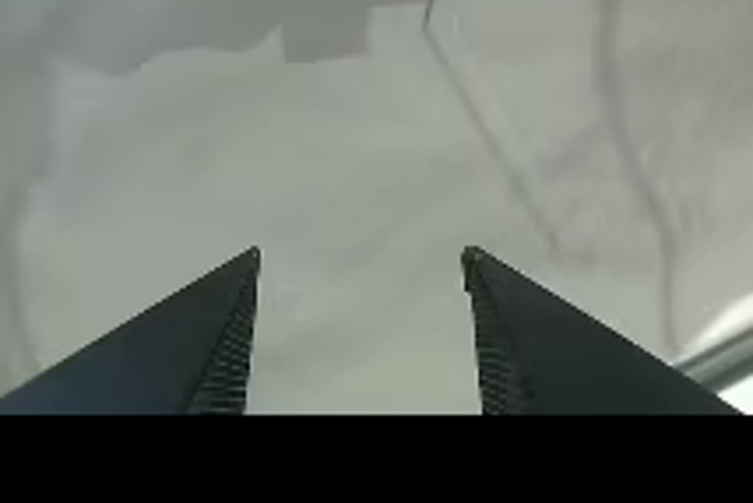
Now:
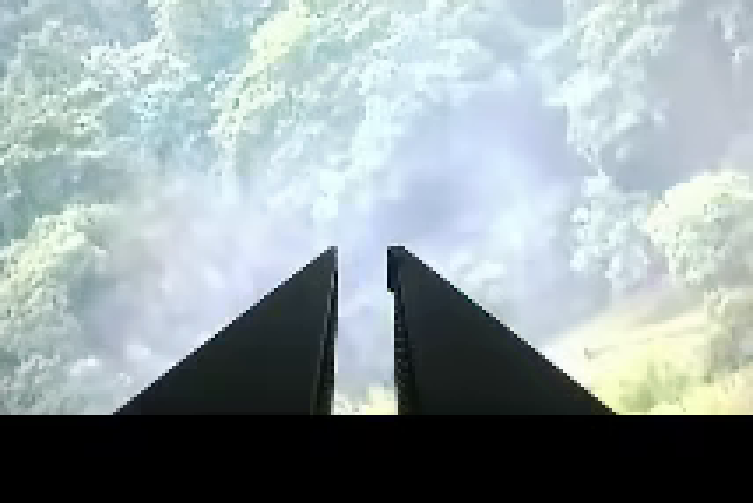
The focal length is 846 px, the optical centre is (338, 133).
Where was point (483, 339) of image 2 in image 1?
on the gripper
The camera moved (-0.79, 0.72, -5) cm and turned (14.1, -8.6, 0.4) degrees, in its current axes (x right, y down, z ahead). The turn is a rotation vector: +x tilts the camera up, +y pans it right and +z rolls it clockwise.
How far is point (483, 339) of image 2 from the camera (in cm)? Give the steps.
In image 1: it moves with the camera, so can't triangulate
Estimated depth ≈ 12.7 cm
